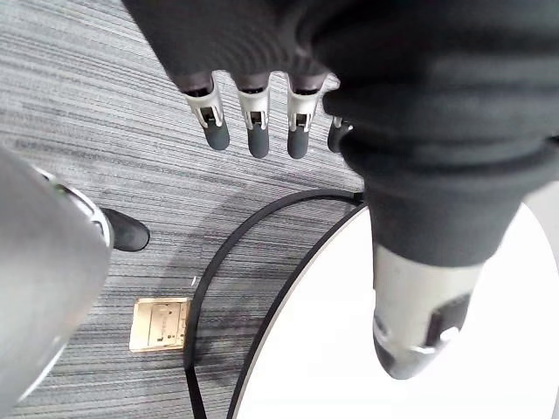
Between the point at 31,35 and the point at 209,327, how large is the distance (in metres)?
0.631

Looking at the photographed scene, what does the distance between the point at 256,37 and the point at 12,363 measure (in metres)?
0.172

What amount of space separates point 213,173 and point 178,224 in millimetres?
130

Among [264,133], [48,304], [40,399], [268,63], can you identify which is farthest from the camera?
[40,399]

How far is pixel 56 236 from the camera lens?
13.6 cm

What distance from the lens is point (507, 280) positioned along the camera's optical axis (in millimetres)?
368

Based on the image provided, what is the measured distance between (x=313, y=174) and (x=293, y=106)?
0.502m

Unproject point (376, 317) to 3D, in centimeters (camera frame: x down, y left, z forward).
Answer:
(3.2, -2.8, 8.4)

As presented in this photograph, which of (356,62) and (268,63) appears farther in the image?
(268,63)

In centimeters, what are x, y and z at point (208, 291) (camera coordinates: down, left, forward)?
(16.1, 16.8, 56.8)

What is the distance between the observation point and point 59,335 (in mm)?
148

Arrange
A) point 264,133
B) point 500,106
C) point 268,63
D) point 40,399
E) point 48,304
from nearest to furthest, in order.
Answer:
point 500,106, point 268,63, point 48,304, point 264,133, point 40,399

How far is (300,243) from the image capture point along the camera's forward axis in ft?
2.104

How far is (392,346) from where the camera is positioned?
81 millimetres

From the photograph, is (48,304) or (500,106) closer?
(500,106)

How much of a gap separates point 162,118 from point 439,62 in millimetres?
584

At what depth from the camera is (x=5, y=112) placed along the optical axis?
17.17 inches

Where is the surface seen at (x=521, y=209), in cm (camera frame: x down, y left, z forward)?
(-1.0, -33.1, 37.1)

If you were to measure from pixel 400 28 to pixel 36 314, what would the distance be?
17.8 centimetres

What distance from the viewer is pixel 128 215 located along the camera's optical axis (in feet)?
1.666

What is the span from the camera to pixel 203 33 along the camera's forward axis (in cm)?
7.8

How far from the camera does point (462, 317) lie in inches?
2.92

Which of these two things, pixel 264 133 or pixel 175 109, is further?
pixel 175 109
